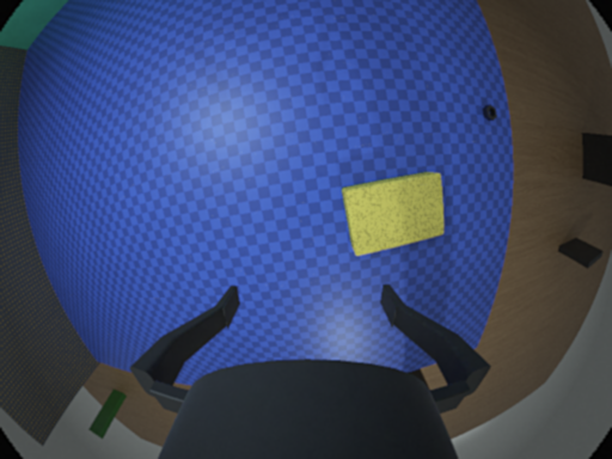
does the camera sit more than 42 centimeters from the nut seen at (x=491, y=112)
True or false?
False
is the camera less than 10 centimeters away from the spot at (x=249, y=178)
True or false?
False
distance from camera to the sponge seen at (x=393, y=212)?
21.9 centimeters
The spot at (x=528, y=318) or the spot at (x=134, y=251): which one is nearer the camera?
The spot at (x=134, y=251)
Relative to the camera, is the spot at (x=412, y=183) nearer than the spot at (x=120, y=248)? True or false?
True
